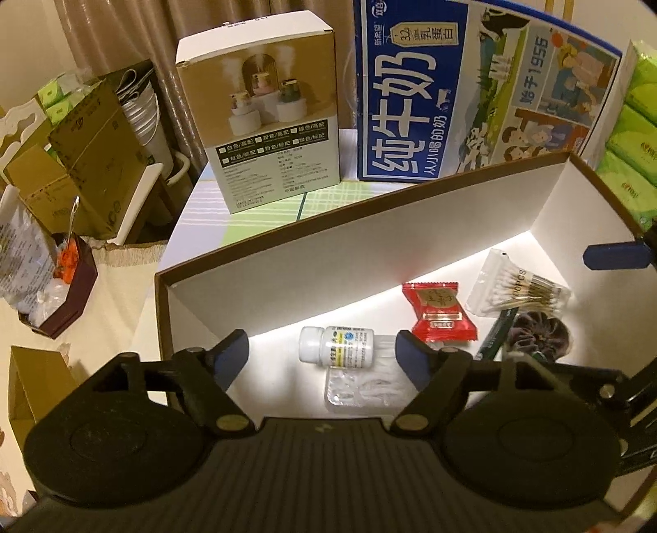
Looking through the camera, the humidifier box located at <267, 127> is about 0.257 m away.
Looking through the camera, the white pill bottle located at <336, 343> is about 0.183 m away.
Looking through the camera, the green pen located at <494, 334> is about 0.215 m away.
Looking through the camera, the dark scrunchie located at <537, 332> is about 0.193 m away.
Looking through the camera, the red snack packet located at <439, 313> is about 0.211 m away.
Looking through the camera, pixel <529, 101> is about 0.218 m away.
